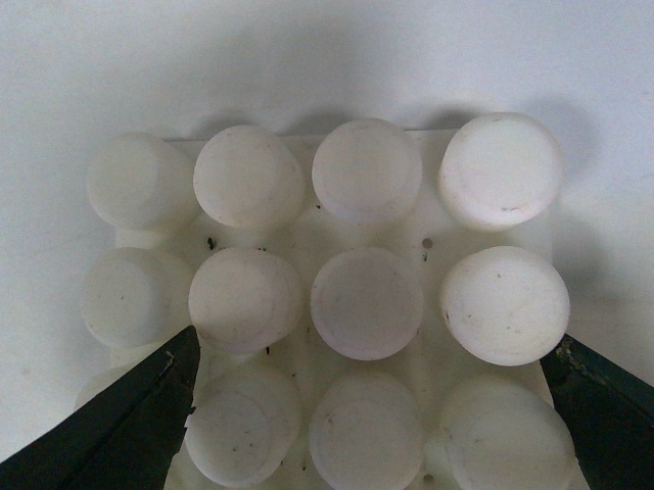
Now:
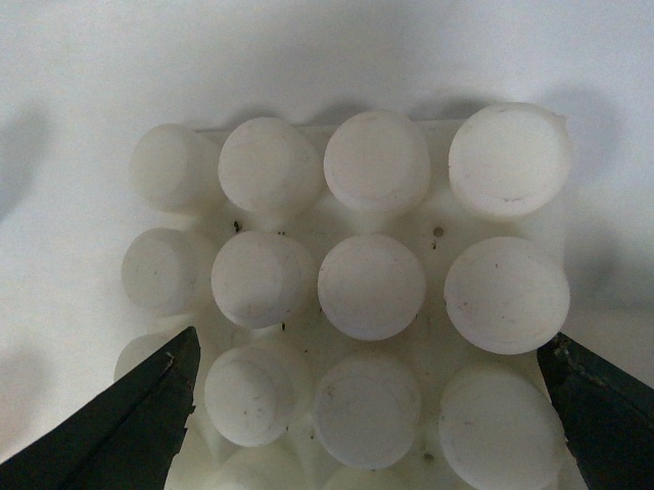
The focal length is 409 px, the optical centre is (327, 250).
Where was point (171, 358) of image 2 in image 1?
on the gripper
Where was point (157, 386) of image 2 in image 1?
on the gripper
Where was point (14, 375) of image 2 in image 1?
out of view
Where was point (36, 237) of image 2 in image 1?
out of view
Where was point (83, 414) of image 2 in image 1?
on the gripper
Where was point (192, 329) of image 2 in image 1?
on the gripper
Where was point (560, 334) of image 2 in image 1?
on the gripper
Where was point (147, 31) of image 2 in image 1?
out of view
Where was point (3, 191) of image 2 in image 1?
out of view
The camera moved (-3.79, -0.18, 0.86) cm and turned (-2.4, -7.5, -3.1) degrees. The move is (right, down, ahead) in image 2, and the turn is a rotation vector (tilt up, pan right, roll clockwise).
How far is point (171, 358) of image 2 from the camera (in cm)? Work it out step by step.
Same point in image 1: it moves with the camera, so can't triangulate
Depth ≈ 8.7 cm
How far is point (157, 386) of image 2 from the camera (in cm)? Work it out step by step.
Same point in image 1: it moves with the camera, so can't triangulate
Depth ≈ 8.0 cm
